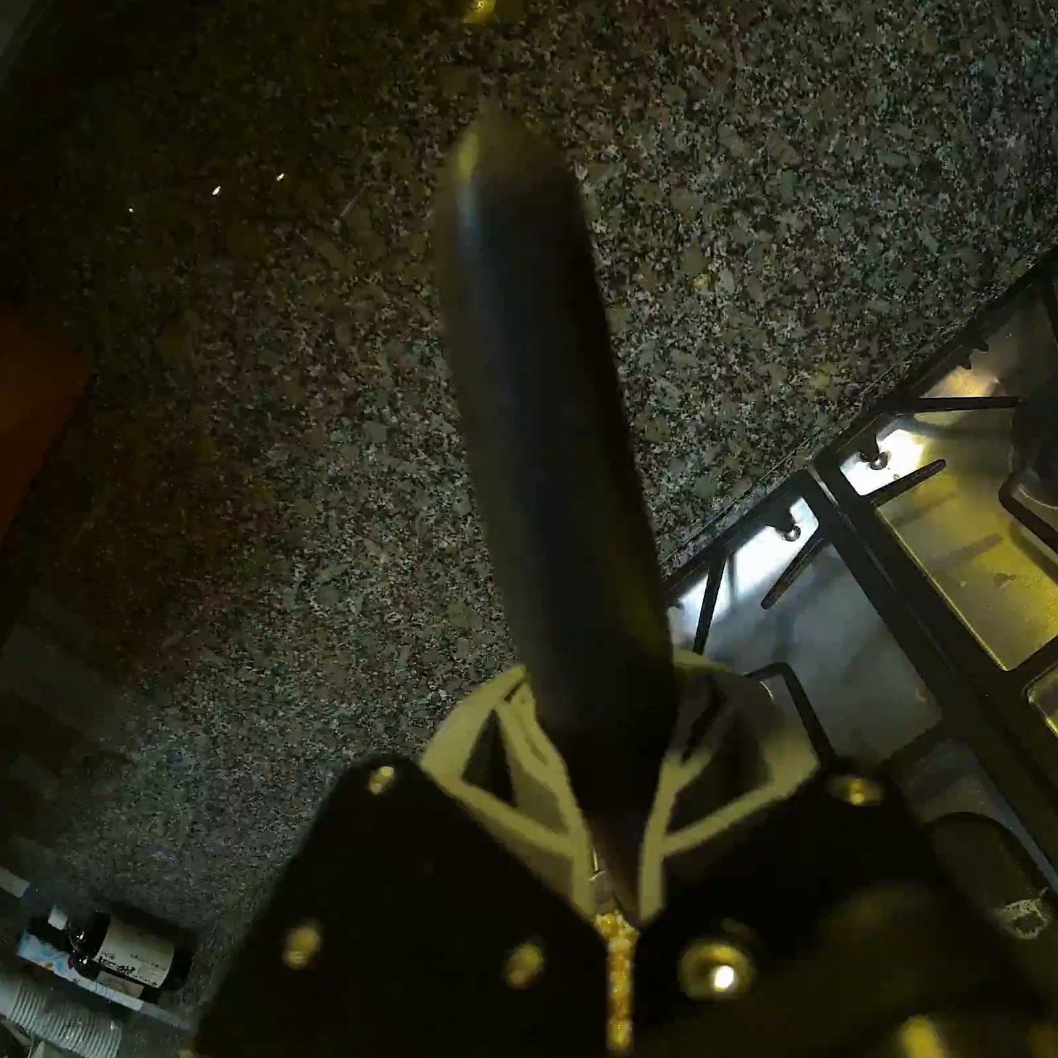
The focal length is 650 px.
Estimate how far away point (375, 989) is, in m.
0.053
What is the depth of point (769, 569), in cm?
46.9
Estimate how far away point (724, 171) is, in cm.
44.5
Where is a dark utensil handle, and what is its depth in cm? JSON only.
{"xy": [534, 381], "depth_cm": 7.9}
